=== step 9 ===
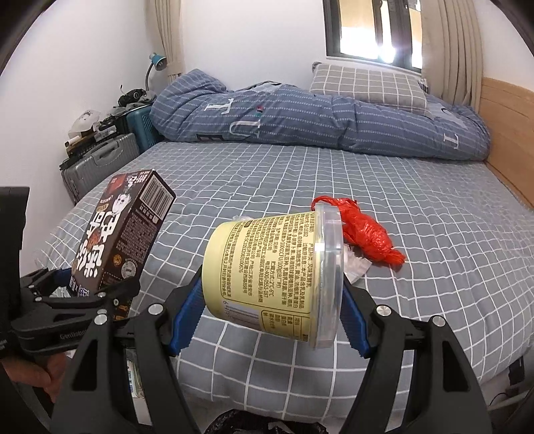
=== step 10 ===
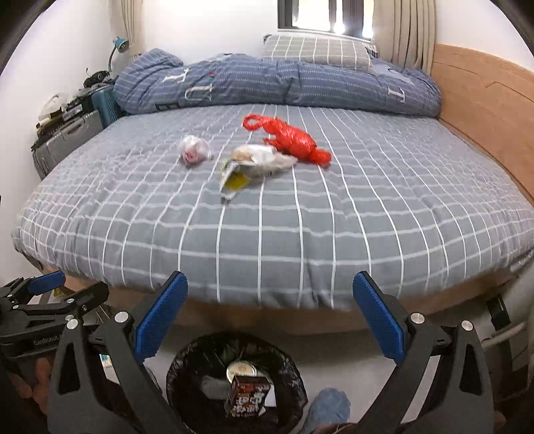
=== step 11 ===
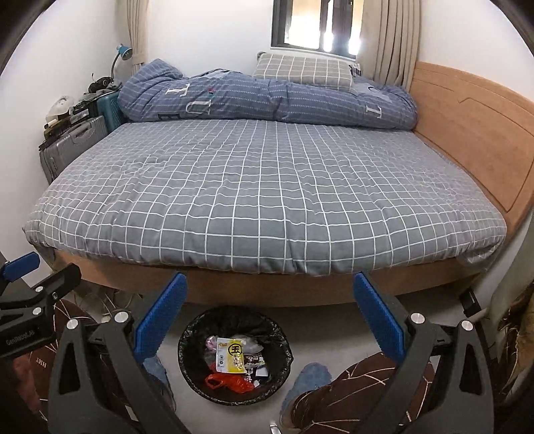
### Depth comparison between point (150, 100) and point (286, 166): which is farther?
point (150, 100)

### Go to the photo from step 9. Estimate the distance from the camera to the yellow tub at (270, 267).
88 mm

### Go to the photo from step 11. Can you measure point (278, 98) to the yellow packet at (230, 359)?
1105 mm

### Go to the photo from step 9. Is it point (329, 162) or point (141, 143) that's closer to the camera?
point (329, 162)

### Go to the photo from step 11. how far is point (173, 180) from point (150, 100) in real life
882 mm

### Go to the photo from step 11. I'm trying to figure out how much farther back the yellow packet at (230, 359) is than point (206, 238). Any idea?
115 mm

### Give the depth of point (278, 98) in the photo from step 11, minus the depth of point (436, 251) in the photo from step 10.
684 mm

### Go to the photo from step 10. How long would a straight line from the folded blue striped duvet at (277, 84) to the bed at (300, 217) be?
768 mm

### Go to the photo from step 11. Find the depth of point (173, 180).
494 mm

